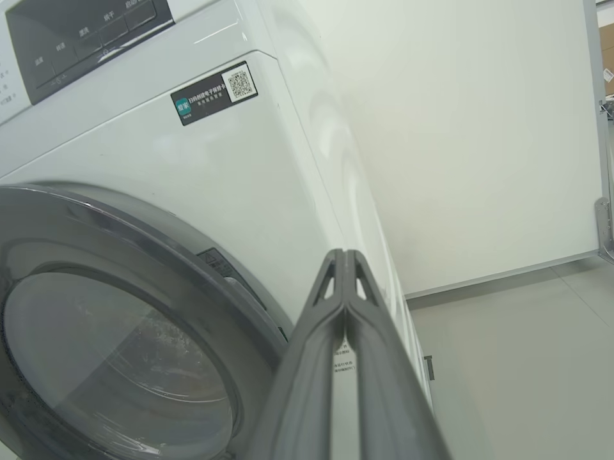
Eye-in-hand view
In this image, the depth of the spot at (x=165, y=78) is roughly 25.1 cm.
The spot at (x=604, y=151) appears at a camera distance of 72.7 cm.
From the spot at (x=468, y=314) to the spot at (x=165, y=78) it is 95.3 cm.
